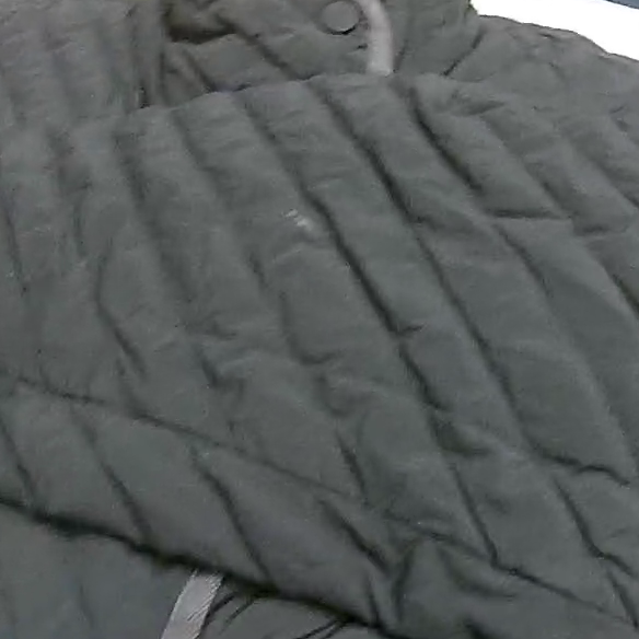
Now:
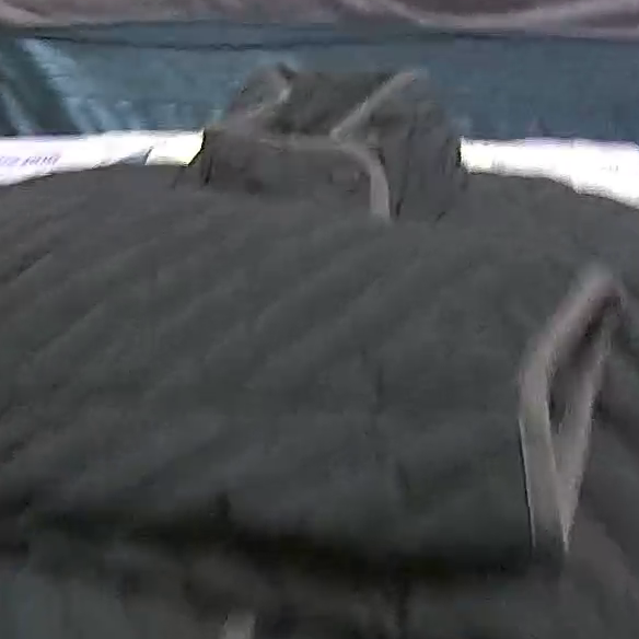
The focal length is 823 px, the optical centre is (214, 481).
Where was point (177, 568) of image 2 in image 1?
[124, 516]
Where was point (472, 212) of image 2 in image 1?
[489, 69]
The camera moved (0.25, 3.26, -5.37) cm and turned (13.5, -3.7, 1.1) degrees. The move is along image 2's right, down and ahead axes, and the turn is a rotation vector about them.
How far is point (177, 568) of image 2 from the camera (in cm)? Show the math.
In image 1: (124, 516)
Lens distortion: small
Without the rotation = (124, 516) rotated by (-13.5, 3.7, -1.1) degrees = (178, 717)
Disparity in y = 717 − 568 = 149 px
Pixels from centre = 717 − 481 = 236 px
Depth = (focal length × move down − pixels from centre × move ahead) / disparity = (823 × 3.26 − 236 × (-5.37)) / 149 = (2682.98 − (-1267.32)) / 149 = 3950.3 / 149 = 26.5 cm
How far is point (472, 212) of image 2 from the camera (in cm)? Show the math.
In image 1: (489, 69)
Lens distortion: too large to triangulate
Estimated depth ≈ 36.1 cm
